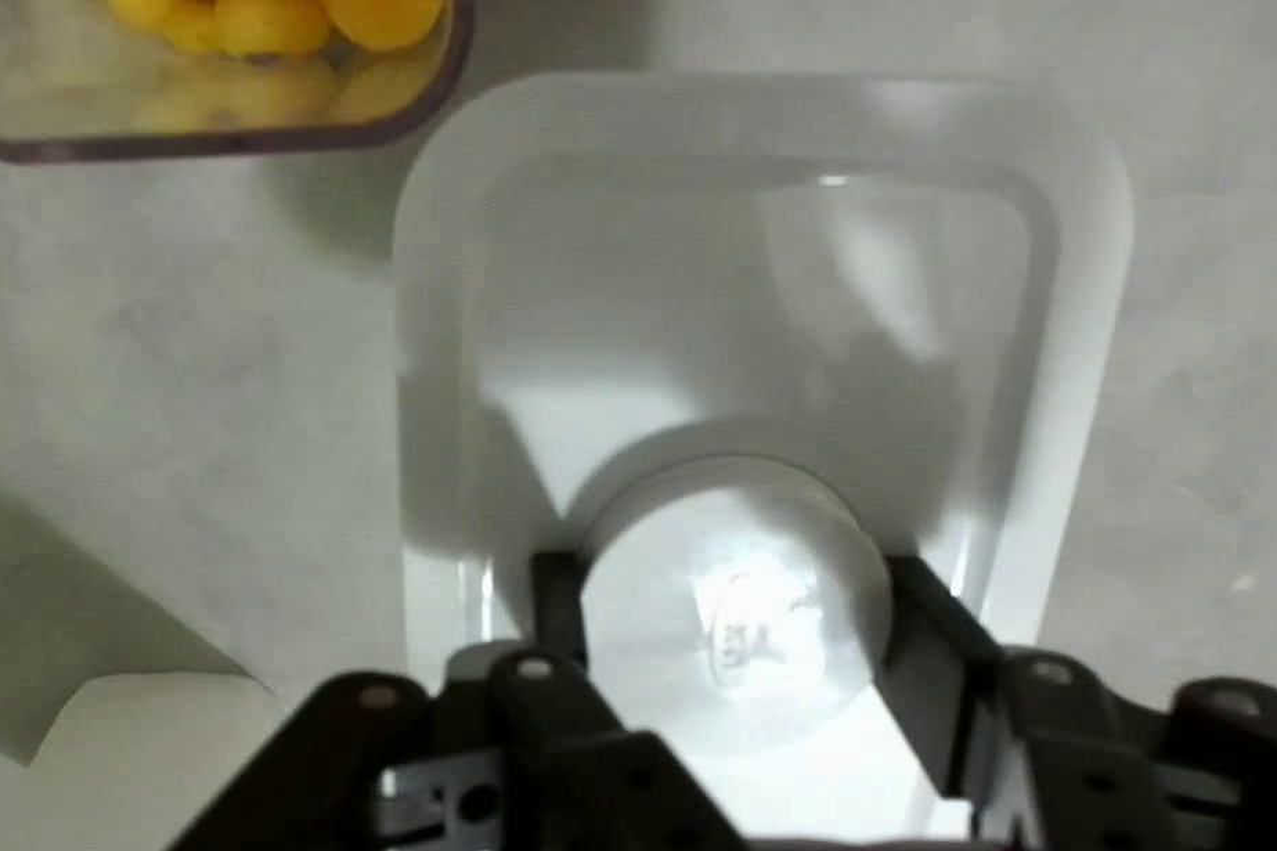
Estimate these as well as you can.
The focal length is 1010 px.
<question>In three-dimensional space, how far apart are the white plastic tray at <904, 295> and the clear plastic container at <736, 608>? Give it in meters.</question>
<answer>0.052 m</answer>
